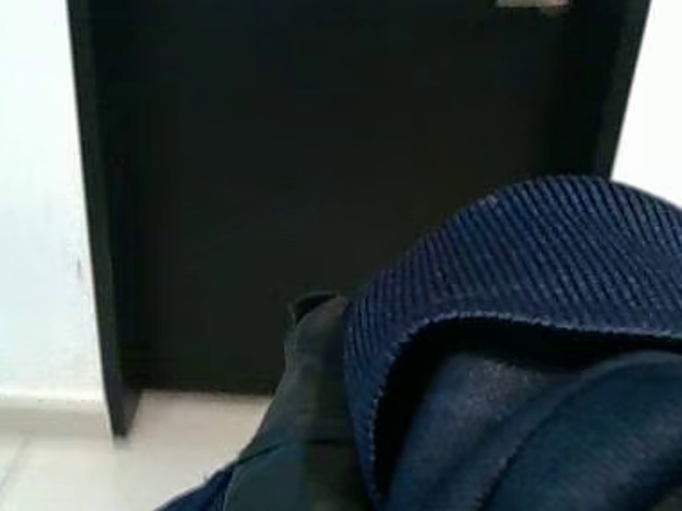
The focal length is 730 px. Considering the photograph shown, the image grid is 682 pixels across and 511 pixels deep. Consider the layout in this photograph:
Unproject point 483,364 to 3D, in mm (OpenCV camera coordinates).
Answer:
(14, 11, 72)

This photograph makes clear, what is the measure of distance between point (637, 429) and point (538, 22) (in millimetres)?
1064

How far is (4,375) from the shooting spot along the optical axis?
121.2 cm

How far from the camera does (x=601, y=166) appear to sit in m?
1.08

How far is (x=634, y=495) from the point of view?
75 mm

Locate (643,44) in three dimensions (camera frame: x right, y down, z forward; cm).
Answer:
(40.9, -28.7, 100.3)

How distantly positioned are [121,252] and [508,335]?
45.84 inches

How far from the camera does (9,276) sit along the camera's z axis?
1135mm

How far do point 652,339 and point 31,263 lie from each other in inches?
46.32

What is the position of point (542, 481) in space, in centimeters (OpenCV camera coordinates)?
(2.1, 2.4, 7.8)

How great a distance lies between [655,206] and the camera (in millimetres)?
80

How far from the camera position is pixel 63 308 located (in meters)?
1.16

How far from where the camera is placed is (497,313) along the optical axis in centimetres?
7.1

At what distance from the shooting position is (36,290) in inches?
45.20

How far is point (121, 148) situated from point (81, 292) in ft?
0.80

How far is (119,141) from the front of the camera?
110.8cm
